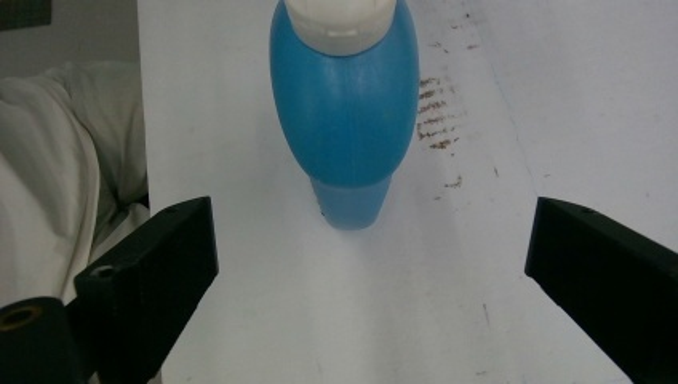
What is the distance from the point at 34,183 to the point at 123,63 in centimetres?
20.0

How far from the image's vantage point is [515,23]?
301 mm

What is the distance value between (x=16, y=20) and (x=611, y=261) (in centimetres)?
157.1

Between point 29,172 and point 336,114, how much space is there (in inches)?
16.67

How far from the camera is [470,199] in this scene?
26.8 centimetres

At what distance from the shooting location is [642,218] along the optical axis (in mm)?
259

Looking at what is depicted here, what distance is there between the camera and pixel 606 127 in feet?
0.908

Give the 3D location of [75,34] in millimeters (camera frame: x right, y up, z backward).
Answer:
(-815, 487, -1070)

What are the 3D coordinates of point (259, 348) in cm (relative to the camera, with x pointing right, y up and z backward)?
(-5.7, -11.3, -25.0)

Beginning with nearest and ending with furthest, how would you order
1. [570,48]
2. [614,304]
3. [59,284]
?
1. [614,304]
2. [570,48]
3. [59,284]

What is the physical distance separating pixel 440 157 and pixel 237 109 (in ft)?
0.568

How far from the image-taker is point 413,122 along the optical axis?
0.404 feet

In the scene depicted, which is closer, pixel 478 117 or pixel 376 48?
pixel 376 48

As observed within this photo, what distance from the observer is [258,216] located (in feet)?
0.895

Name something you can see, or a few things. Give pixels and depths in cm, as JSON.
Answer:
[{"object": "bottle", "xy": [347, 104], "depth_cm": 11.0}]

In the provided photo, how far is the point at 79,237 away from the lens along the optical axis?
39.0cm

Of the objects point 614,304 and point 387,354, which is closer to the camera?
point 614,304

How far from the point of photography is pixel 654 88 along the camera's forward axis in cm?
28.2
